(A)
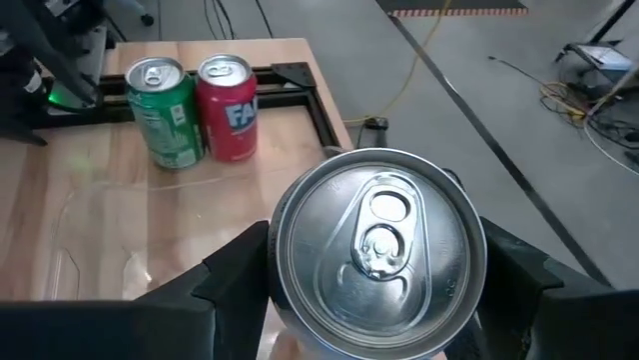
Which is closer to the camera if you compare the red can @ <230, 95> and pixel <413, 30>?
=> The red can @ <230, 95> is the nearer one.
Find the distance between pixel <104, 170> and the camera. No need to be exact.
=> Somewhere near 384 millimetres.
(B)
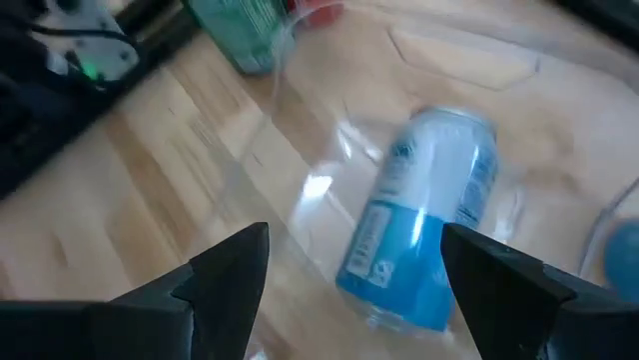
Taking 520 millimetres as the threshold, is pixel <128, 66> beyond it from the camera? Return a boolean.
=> False
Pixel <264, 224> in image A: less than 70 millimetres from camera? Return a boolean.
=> False
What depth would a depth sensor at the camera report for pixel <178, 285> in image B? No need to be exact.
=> I'd say 63 millimetres.
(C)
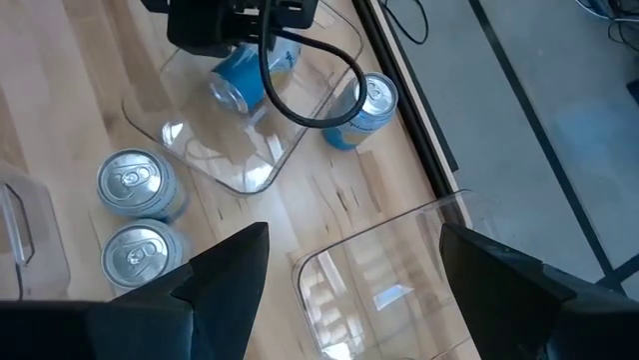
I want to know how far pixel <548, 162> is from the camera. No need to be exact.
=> 1853 millimetres, roughly.
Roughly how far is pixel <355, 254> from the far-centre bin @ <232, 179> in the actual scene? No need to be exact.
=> Around 199 millimetres, point to point.
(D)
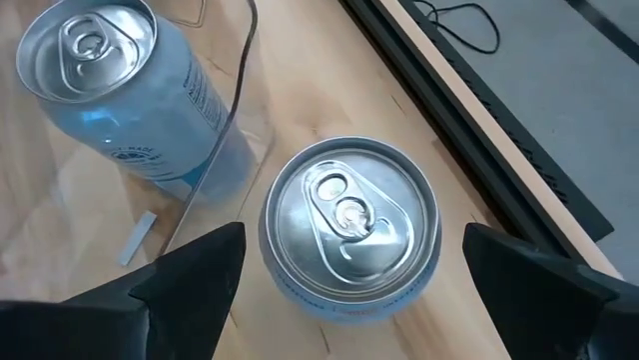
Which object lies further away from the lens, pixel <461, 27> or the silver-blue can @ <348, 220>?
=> Pixel <461, 27> is farther.
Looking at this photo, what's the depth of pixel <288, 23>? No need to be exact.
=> Its depth is about 289 millimetres.
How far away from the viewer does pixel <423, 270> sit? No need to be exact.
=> About 98 millimetres from the camera.
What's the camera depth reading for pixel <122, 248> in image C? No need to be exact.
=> Around 276 millimetres.
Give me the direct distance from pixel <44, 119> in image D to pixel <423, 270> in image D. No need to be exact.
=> About 320 millimetres.
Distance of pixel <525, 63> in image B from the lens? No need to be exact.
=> Its depth is about 235 millimetres.
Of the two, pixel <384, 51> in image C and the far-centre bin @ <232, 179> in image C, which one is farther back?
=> The farther one is pixel <384, 51> in image C.
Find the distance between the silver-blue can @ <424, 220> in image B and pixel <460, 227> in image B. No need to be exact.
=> Around 66 millimetres, point to point.
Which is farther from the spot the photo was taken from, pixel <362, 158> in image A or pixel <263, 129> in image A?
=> Looks like pixel <263, 129> in image A.
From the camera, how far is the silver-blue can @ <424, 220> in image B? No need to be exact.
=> Around 165 millimetres.
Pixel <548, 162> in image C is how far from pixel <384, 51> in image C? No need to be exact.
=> Close to 1802 millimetres.
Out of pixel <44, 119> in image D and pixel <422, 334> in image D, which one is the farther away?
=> It would be pixel <44, 119> in image D.
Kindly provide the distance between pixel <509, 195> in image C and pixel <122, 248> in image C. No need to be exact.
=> Roughly 1869 millimetres in a straight line.
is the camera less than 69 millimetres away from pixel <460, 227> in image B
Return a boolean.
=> False
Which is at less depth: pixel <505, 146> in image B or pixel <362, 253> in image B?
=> Going with pixel <362, 253> in image B.
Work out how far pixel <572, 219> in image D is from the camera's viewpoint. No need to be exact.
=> Looks like 207 millimetres.
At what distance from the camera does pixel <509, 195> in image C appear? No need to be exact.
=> 1727 millimetres from the camera.
